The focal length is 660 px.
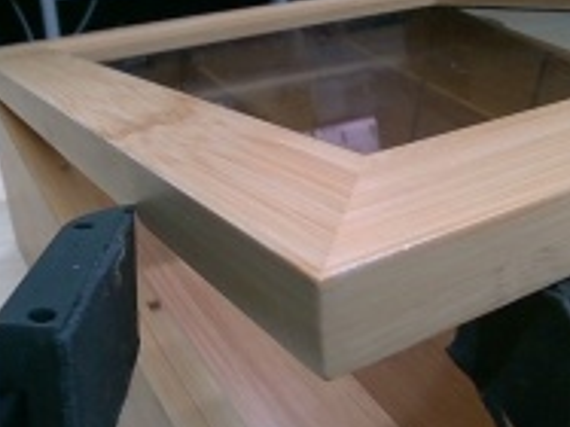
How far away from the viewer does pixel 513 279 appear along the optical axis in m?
0.080

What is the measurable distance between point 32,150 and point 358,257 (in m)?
0.173

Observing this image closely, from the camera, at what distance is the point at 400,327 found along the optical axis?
0.073 meters

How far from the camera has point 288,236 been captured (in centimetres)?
7.4

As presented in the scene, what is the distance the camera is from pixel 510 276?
0.080 meters

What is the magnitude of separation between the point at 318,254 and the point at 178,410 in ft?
0.147

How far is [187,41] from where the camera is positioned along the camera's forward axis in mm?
284

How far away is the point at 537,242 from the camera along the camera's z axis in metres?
0.080

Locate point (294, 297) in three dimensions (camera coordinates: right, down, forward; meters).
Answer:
(0.001, 0.009, 0.070)

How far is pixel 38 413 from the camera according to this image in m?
0.069

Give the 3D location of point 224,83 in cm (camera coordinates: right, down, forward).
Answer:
(-2.7, -5.6, 28.5)

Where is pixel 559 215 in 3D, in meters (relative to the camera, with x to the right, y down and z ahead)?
(0.032, 0.000, 0.081)

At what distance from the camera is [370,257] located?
0.225ft

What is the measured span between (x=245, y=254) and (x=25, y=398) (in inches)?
1.13

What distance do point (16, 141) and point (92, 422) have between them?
0.167m

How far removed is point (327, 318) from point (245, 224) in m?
0.016

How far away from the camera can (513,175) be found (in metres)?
0.085
